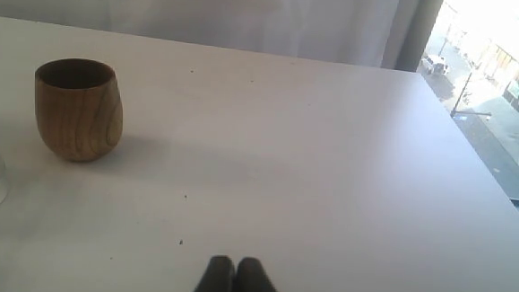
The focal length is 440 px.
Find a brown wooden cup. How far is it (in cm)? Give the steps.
Position in the image: (78, 109)
Opposite edges: (78, 58), (78, 162)
Size in pixels = 162 − 58 = 104 px
Real size ≈ 9.6 cm
Distance from the camera = focal length × real size / size in pixels = 440 × 9.6 / 104 = 40.6 cm
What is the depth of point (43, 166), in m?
0.412
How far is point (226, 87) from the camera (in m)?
0.602
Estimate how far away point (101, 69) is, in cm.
41.3
